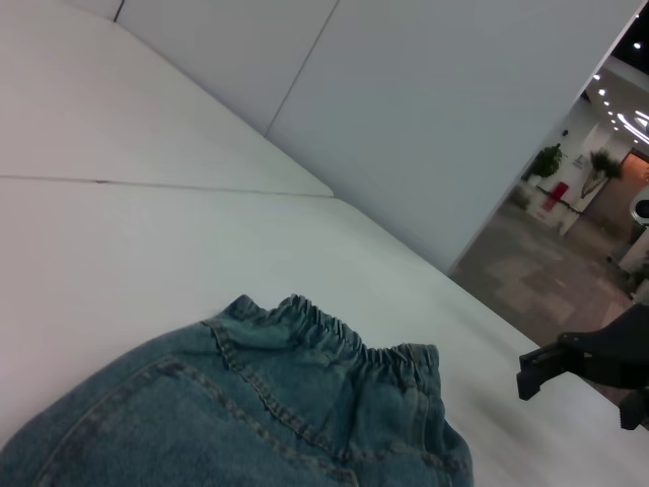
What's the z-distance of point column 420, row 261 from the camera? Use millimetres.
875
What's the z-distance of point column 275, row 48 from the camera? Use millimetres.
1034
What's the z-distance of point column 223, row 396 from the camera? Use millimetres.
345
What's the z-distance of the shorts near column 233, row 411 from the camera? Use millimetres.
339
